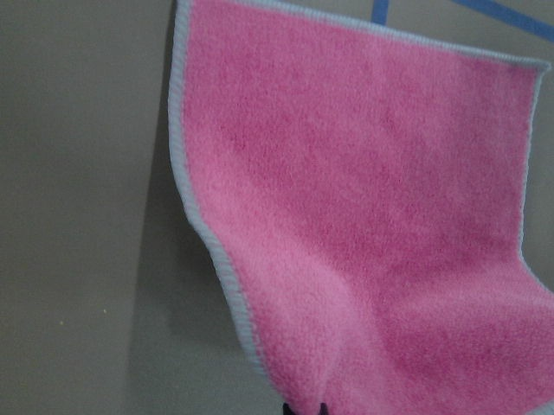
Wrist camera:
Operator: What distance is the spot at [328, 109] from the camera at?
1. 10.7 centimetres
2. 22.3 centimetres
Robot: 2
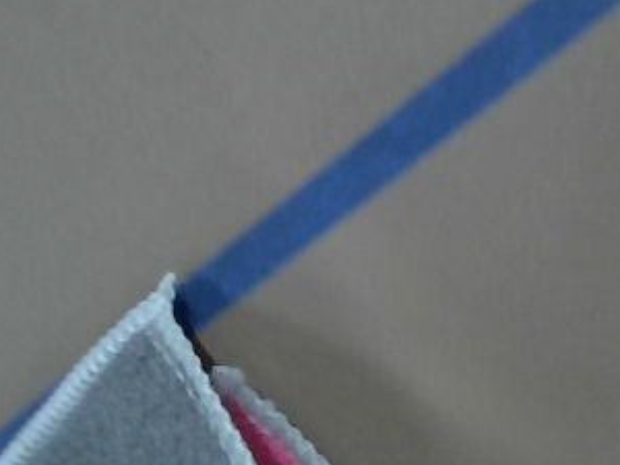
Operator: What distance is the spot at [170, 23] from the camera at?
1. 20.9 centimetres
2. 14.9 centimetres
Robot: 1
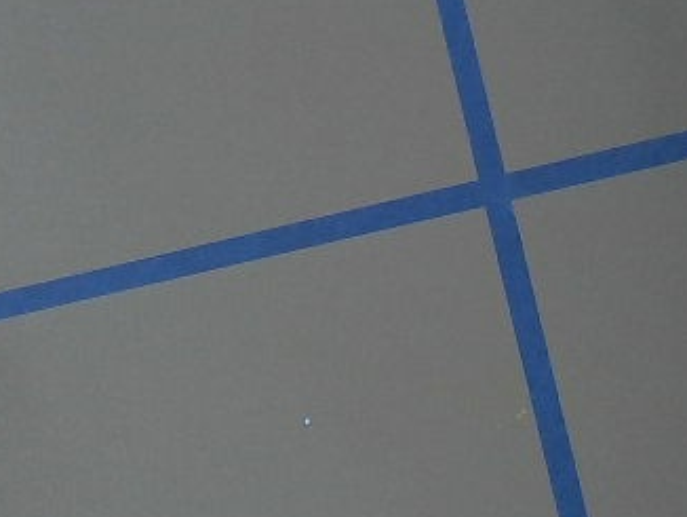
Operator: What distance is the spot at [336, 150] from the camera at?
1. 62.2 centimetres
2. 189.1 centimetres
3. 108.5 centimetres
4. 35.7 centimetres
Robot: 4
